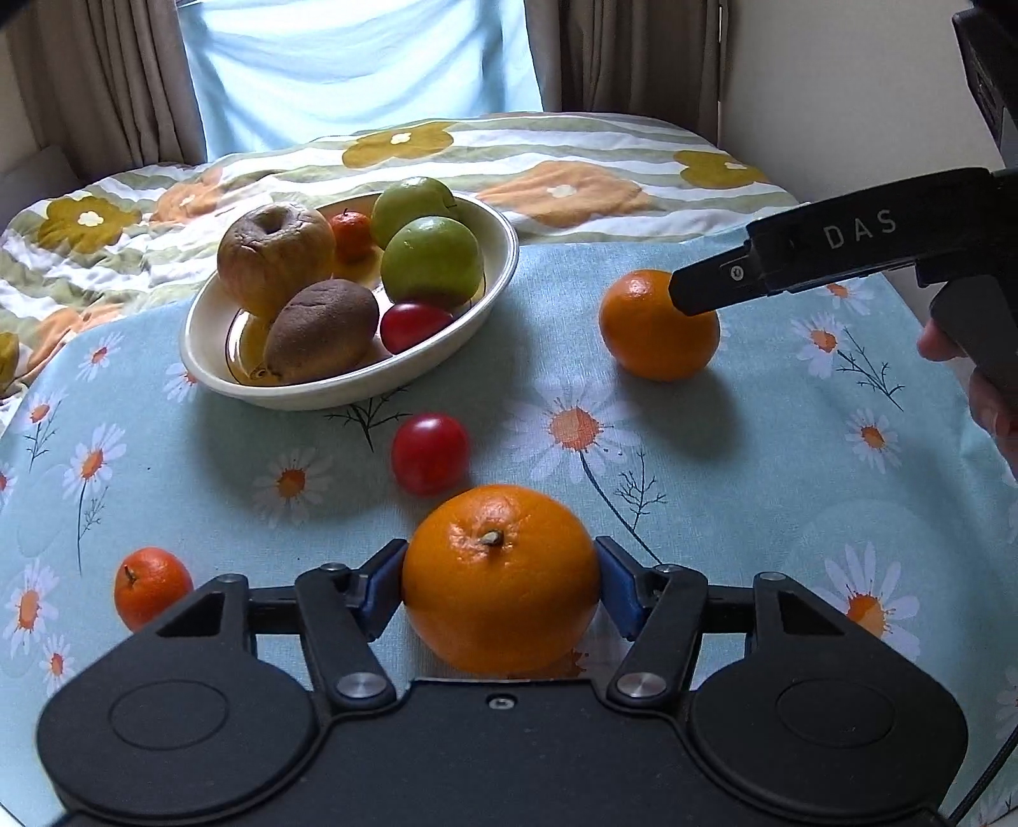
(1) What's the actual width across the loose red plum? Use cm.
Solution: 3.1 centimetres.
(2) Which is farther out, the wrinkled apple or the large orange?
Solution: The wrinkled apple.
(3) How far is the small mandarin seen at (152, 584) away from the large orange seen at (500, 579)? Use cm.
Solution: 14.0 centimetres.
(4) Please report the distance between the lens and the light blue daisy cloth. Use cm.
Solution: 18.3 centimetres.
(5) how far between the wrinkled apple seen at (274, 257) and the kiwi seen at (320, 331)
Use cm.
Solution: 6.1 centimetres.
(6) How far from the loose red plum seen at (429, 451) is the light blue daisy cloth seen at (794, 478)? Use cm.
Solution: 15.9 centimetres.
